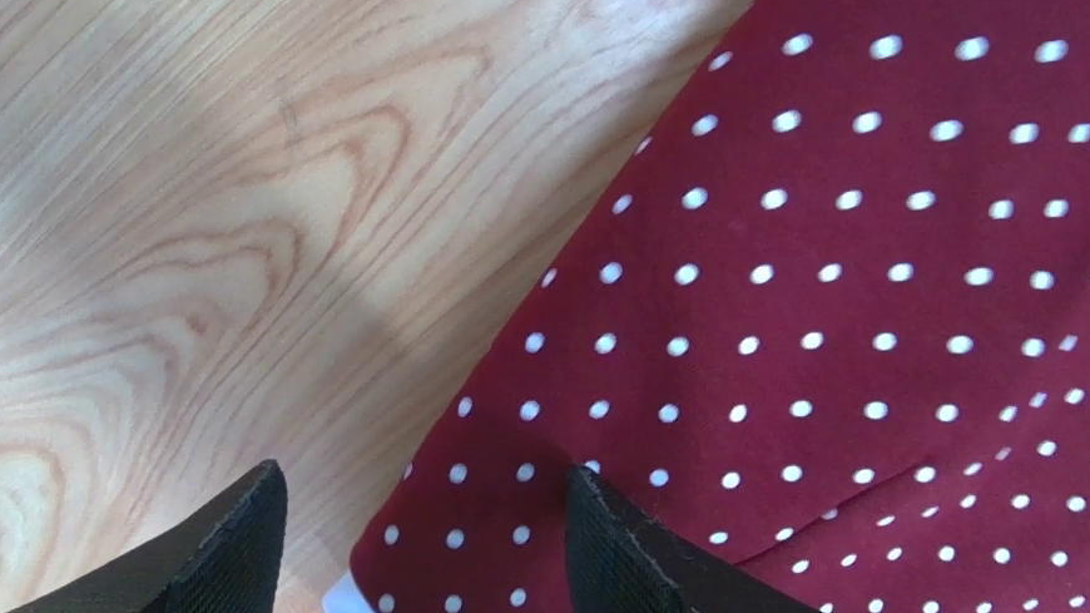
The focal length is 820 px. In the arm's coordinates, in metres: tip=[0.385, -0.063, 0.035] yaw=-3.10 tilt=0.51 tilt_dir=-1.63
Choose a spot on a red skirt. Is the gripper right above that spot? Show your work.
Red skirt: at (896, 260)
Spot straight below the gripper: (422, 462)
Error right in the image ≈ 0.091 m
Error up in the image ≈ 0.038 m
Image right, in the arm's axes = (cos(yaw), sin(yaw)) = (cos(-3.10), sin(-3.10)) = (-0.999, -0.042)
Image up, in the arm's axes = (-sin(yaw), cos(yaw)) = (0.042, -0.999)
Move = error right × image right + error up × image up = 0.091 × (-0.999, -0.042) + 0.038 × (0.042, -0.999) = (-0.089, -0.042) m
Target = tip + move = (0.385, -0.063) + (-0.089, -0.042) = (0.296, -0.105) m
Distance to move = √((-0.089)² + (-0.042)²) = 0.098 m
Lined up (within 0.02 m)? 0.098 ≥ 0.02, so no
